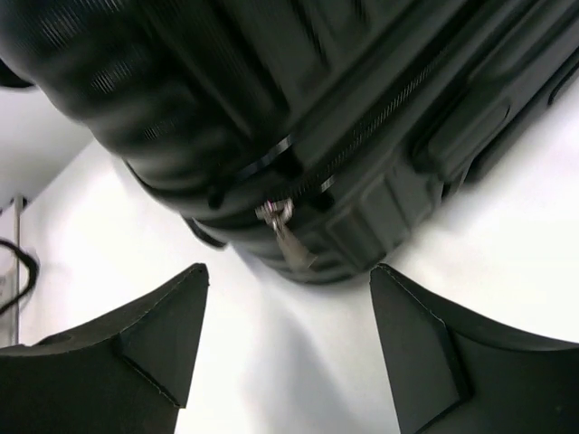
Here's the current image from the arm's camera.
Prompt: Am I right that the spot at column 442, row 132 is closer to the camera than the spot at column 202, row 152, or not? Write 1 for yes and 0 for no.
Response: 0

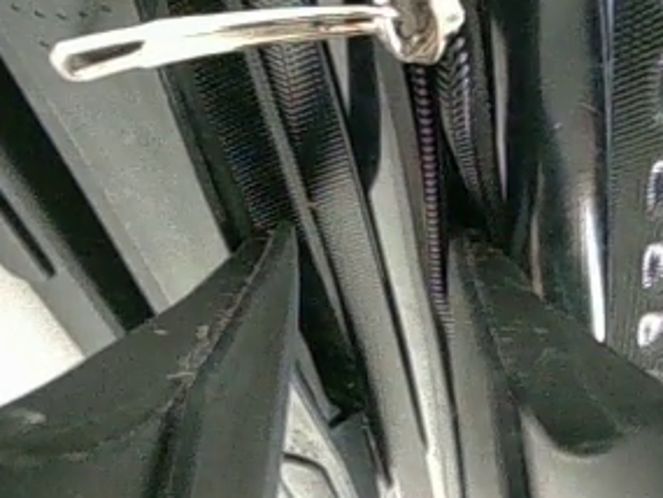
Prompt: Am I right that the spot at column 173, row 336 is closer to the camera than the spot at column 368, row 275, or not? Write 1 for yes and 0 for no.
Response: 1

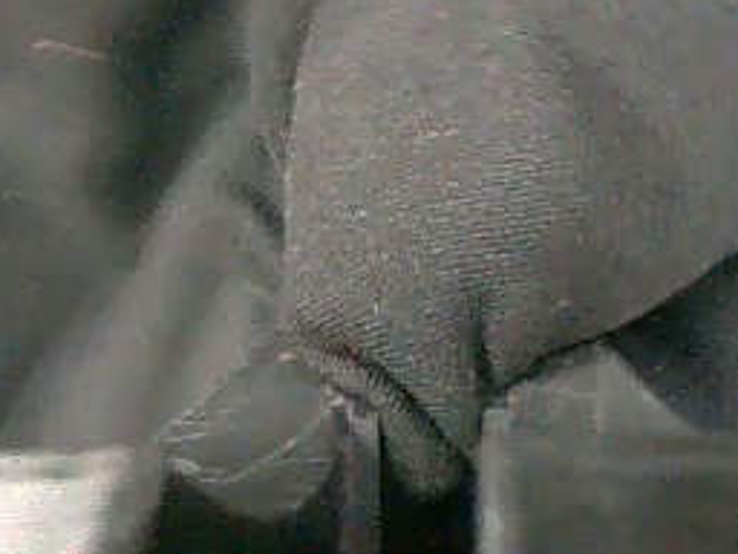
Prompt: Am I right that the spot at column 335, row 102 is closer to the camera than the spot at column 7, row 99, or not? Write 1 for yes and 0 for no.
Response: 1

